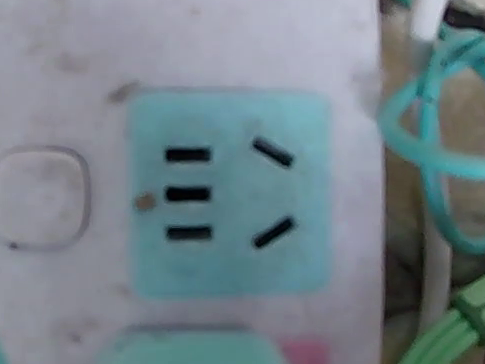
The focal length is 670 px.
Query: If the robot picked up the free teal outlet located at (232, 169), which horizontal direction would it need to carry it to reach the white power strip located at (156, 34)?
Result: left
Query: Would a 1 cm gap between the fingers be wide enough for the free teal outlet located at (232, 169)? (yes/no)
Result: no
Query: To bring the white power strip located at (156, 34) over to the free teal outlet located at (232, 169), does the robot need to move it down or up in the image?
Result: down
